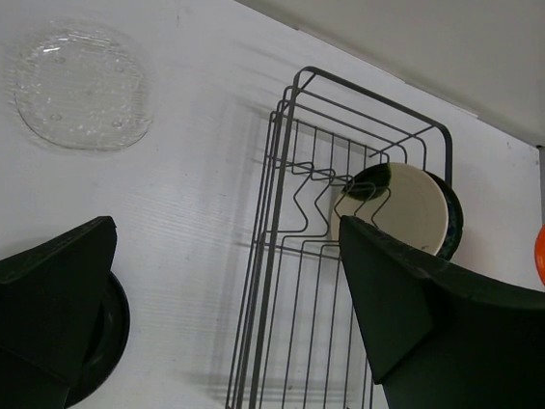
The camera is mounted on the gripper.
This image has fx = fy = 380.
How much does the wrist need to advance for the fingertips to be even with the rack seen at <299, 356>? Around 4.6 cm forward.
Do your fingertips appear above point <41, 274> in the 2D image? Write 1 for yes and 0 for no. 1.
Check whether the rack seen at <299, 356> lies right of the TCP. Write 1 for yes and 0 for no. 1
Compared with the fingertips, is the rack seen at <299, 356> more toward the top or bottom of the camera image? The rack seen at <299, 356> is nearer the bottom of the camera image than the fingertips.
